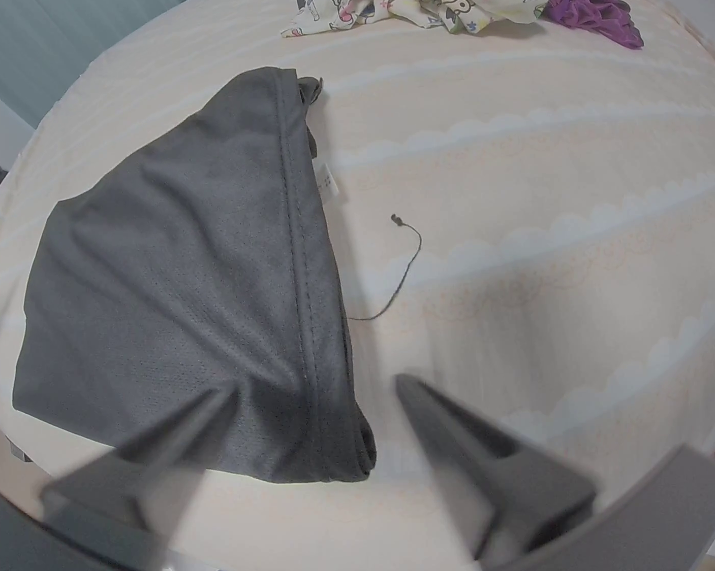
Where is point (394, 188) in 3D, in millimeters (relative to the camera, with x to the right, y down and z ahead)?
(21, -51, 136)

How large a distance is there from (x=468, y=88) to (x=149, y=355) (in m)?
0.28

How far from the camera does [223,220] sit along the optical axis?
0.15 metres

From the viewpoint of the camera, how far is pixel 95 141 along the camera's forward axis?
21.9 cm

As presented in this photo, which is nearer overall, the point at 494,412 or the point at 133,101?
the point at 494,412

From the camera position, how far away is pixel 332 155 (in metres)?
0.15

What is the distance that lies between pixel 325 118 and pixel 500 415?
192 millimetres

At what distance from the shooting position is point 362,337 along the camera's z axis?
0.377 feet

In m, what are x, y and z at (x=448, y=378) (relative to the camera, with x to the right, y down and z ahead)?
(0.038, 0.038, 0.106)

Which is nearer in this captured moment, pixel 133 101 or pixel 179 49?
pixel 133 101

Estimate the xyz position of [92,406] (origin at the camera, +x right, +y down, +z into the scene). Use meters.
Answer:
(-0.188, 0.100, 0.128)

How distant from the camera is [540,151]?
0.13 m

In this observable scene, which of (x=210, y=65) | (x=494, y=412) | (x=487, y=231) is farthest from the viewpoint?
(x=210, y=65)

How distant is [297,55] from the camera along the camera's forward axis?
191 mm

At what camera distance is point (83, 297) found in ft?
0.50

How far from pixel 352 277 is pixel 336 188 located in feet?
0.17

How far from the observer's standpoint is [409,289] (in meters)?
0.12

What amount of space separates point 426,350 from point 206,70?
36.0cm

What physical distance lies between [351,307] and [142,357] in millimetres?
143

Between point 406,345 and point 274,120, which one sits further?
point 274,120

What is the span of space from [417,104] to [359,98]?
42 mm

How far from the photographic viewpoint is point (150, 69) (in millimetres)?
267

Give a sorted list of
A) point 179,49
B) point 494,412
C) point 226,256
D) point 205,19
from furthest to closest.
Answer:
point 205,19, point 179,49, point 226,256, point 494,412
